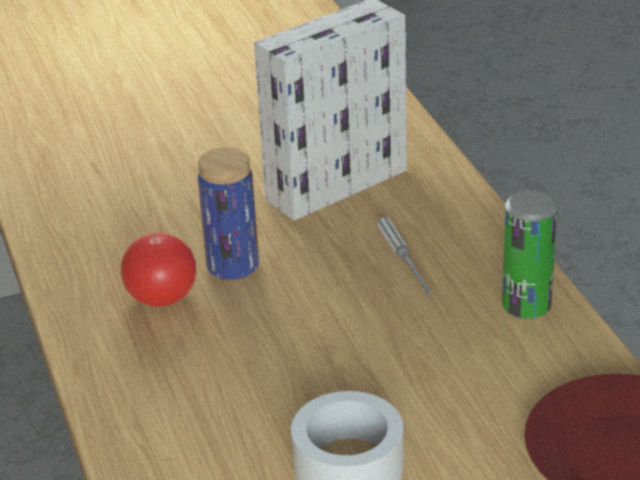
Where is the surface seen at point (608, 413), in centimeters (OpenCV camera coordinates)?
(28.1, 16.9, 151.7)

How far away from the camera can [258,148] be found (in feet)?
6.43

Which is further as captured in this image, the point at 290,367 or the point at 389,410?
the point at 290,367

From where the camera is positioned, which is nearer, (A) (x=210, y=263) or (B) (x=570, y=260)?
(A) (x=210, y=263)

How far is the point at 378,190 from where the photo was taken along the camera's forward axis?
1868mm

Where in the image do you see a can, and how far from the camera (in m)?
(529, 254), 1.598 m

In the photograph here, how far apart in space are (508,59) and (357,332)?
205.8 centimetres

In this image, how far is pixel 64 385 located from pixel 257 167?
1.465 ft

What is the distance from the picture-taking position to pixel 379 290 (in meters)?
1.70

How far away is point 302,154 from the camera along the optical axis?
5.845 ft

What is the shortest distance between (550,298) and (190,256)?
0.39 m

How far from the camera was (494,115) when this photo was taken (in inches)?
133.52

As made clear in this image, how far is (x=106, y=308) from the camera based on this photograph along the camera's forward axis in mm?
1697

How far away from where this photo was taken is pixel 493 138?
10.869 feet

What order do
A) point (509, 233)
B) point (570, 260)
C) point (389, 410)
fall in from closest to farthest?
point (389, 410) < point (509, 233) < point (570, 260)

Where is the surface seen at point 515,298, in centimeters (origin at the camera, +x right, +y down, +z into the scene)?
(20.6, 6.2, 163.6)

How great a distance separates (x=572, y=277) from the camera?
2.90 m

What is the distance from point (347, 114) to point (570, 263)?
1.23 metres
